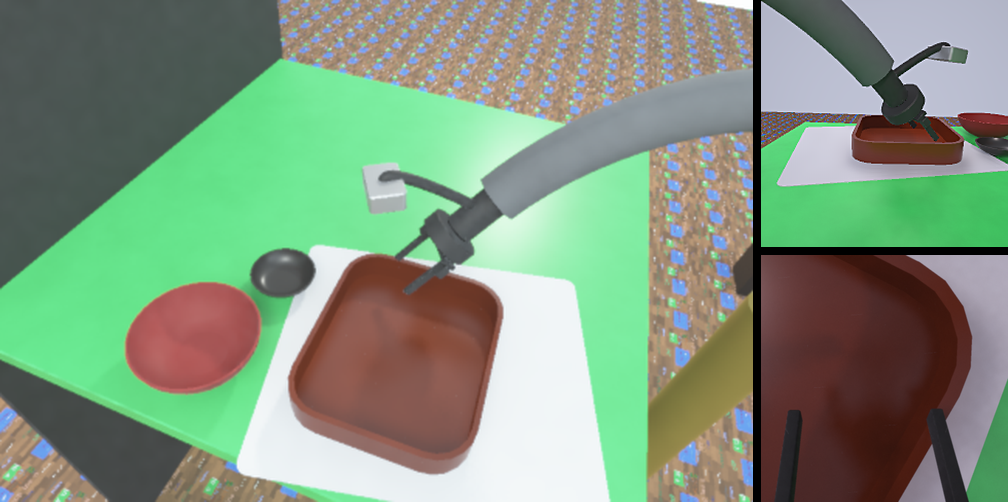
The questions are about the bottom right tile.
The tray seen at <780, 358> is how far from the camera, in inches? around 6.8 inches
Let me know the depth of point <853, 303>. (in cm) around 17.0 centimetres
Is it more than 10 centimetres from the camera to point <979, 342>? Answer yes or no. yes
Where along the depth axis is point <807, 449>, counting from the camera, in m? around 0.177 metres
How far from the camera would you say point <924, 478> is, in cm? around 18.5 centimetres
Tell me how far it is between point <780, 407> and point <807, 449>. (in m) around 0.034 metres
